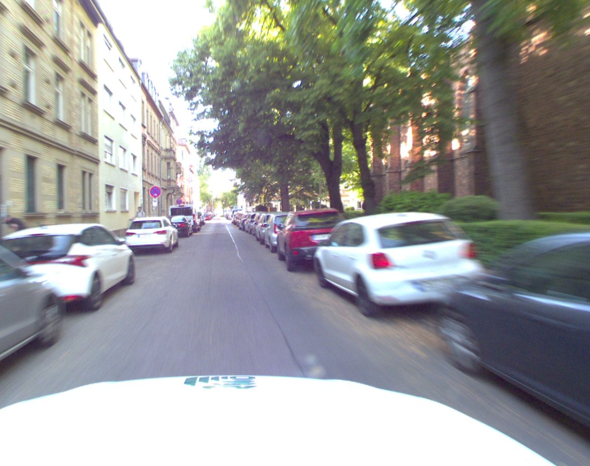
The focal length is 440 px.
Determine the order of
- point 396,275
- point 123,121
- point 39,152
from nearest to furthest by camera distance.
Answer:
point 396,275 < point 39,152 < point 123,121

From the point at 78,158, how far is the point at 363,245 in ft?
51.3

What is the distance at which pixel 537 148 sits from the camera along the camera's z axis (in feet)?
66.6

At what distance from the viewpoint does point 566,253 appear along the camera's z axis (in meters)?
3.39

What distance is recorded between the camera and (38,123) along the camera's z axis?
13.8 metres

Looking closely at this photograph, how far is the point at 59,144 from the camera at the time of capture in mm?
15523

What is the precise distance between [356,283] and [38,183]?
12402mm

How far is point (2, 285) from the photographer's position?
3862mm

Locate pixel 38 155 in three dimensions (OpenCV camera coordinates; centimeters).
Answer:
(-908, -269, 1391)

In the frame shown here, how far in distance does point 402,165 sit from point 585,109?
91.8 ft

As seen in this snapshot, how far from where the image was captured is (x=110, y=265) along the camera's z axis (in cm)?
768

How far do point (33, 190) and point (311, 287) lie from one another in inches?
421

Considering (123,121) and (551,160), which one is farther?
(123,121)

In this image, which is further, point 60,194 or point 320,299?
point 60,194

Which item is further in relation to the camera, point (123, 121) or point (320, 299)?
point (123, 121)

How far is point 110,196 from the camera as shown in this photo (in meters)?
24.3

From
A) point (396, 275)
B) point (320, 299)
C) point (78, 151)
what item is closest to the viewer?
point (396, 275)

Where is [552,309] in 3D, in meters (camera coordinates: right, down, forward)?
(1.66, 0.50, 3.35)

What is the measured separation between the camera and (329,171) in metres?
27.6

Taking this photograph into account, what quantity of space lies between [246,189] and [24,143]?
130 feet

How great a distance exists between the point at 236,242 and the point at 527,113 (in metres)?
14.0

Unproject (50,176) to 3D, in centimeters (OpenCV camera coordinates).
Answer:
(-922, -207, 1486)

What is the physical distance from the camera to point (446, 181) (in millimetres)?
36366
